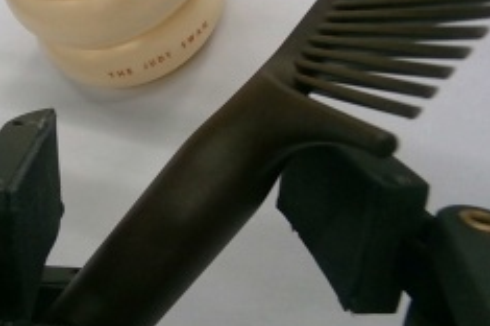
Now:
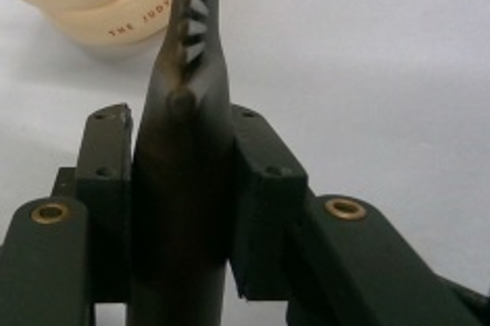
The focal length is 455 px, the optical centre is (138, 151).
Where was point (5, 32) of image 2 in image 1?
out of view
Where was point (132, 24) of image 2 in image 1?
[132, 68]
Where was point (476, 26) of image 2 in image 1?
[445, 115]
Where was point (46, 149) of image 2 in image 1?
hidden
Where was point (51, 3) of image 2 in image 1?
[56, 37]
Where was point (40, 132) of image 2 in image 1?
hidden
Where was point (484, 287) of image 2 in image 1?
out of view
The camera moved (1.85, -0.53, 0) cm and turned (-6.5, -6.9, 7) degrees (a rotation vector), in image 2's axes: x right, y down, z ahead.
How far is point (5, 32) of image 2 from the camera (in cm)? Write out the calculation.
In image 1: out of view, so can't triangulate
Depth ≈ 28.2 cm
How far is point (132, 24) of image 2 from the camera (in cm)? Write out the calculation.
In image 1: (132, 68)
Lens distortion: small
Without the rotation = (132, 68) rotated by (6.5, 6.9, -7) degrees = (174, 11)
Parallax in x = 174 − 132 = 42 px
Pixels from centre = 174 − 138 = 36 px
Depth = (focal length × move right − pixels from centre × move ahead) / parallax = (455 × 1.85 − 36 × 0) / 42 = (841.75 − 0) / 42 = 841.75 / 42 = 20.0 cm
